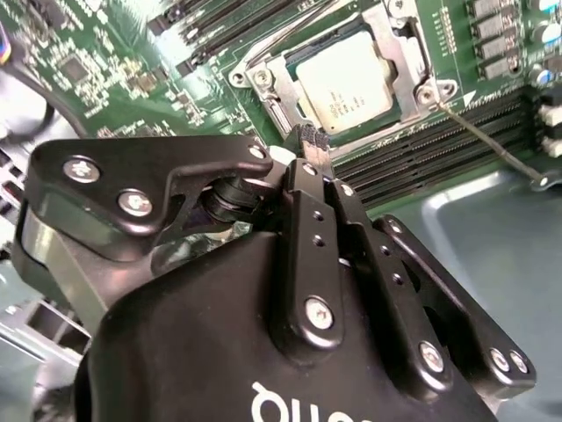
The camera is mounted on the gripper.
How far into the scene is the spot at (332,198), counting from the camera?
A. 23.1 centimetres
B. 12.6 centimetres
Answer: B. 12.6 centimetres
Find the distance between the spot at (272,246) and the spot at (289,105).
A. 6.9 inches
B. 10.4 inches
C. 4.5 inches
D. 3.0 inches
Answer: C. 4.5 inches
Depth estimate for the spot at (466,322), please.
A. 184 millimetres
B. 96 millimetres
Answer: B. 96 millimetres
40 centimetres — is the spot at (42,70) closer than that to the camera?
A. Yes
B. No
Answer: A. Yes
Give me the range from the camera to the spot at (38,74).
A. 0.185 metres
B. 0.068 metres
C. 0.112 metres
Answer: A. 0.185 metres
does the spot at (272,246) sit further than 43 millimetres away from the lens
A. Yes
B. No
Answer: A. Yes
